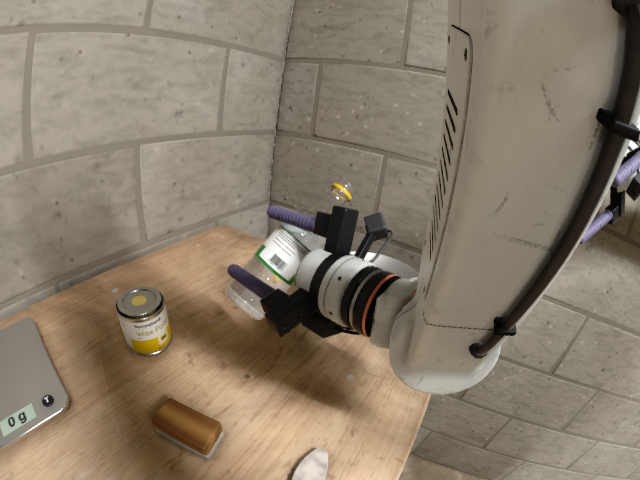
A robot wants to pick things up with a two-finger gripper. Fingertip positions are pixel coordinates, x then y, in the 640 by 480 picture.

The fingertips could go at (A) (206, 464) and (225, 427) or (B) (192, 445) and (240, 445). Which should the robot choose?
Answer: A

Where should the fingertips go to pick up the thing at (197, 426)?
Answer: [[175, 453], [203, 412]]

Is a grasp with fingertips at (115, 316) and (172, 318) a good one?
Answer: Yes

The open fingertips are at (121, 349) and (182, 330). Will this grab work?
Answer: No

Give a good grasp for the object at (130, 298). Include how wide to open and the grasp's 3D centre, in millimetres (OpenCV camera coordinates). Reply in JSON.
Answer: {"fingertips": [[114, 325], [172, 310]], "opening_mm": 90, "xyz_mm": [-247, 109, 348]}

